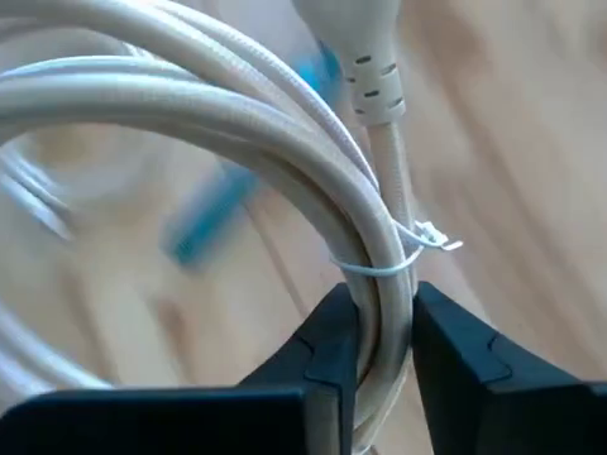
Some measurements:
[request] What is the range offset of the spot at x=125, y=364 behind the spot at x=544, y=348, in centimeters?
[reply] The spot at x=125, y=364 is more remote from the camera than the spot at x=544, y=348 by 7.5 cm.
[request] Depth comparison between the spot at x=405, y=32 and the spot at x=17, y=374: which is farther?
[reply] Of the spot at x=405, y=32 and the spot at x=17, y=374, the one with the larger depth is the spot at x=405, y=32.
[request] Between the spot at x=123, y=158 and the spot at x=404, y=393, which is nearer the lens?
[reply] Of the spot at x=404, y=393 and the spot at x=123, y=158, nearest the camera position is the spot at x=404, y=393.
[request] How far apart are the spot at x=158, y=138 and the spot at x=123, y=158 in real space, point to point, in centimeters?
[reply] Taking depth into account, the spot at x=158, y=138 and the spot at x=123, y=158 are 3.8 cm apart.
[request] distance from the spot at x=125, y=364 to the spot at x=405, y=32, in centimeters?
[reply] The estimated distance from the spot at x=405, y=32 to the spot at x=125, y=364 is 28.8 cm.
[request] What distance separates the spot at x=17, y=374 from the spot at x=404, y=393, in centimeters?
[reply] The estimated distance from the spot at x=404, y=393 to the spot at x=17, y=374 is 17.8 cm.
